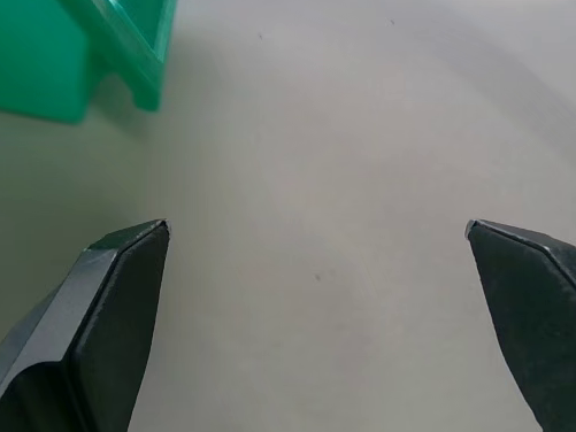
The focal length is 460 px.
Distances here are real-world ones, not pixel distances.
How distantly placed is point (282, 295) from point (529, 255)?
0.231 feet

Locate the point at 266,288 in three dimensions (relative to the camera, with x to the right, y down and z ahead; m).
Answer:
(-0.006, 0.021, 0.133)

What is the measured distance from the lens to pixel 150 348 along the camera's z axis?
87 mm

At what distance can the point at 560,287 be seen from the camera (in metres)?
0.073

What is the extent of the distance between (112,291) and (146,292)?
0.053 ft

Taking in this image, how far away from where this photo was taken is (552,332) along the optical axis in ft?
0.245

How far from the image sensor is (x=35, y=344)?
0.201 feet

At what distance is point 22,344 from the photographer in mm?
62

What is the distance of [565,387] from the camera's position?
0.072m

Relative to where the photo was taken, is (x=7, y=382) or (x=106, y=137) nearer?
(x=7, y=382)

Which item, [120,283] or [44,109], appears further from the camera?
[44,109]

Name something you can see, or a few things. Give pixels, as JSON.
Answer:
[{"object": "bin", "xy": [43, 37]}]

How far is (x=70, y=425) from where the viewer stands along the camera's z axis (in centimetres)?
6.5

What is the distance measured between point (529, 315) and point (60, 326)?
7.8 cm

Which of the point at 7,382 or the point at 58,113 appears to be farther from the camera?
the point at 58,113

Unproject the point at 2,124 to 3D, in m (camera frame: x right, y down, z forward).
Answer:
(-0.088, -0.028, 0.138)

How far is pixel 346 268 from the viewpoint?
0.148 meters
